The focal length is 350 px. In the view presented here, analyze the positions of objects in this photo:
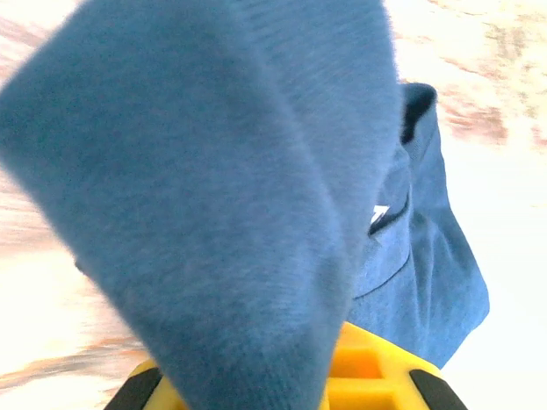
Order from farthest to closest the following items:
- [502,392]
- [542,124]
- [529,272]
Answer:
1. [542,124]
2. [529,272]
3. [502,392]

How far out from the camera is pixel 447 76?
0.28 metres

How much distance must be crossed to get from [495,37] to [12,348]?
416mm

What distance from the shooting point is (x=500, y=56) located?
30.7cm

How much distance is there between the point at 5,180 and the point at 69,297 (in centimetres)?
6.1

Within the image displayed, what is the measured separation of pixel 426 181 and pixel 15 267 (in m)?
0.23

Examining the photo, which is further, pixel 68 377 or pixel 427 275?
pixel 427 275

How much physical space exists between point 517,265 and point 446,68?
17.5 cm

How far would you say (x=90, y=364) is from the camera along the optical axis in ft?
0.54

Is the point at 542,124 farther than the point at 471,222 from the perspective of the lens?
Yes

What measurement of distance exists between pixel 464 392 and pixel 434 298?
0.350 feet

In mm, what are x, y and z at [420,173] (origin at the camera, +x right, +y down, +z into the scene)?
(93, -20, 217)

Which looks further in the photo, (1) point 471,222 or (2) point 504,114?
(2) point 504,114

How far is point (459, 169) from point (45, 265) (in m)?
0.28

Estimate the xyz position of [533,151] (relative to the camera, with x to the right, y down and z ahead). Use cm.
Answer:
(23.9, -4.9, 30.9)

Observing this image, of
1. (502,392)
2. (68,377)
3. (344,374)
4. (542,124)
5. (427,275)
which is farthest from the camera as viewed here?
(542,124)

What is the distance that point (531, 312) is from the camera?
28.2 centimetres

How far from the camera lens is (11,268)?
15.7 cm

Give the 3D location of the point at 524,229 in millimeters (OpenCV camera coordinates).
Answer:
(218, 21, 291)

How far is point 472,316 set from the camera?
20.6cm

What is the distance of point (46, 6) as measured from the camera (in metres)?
0.17

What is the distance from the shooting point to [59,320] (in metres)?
0.16

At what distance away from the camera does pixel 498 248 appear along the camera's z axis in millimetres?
276
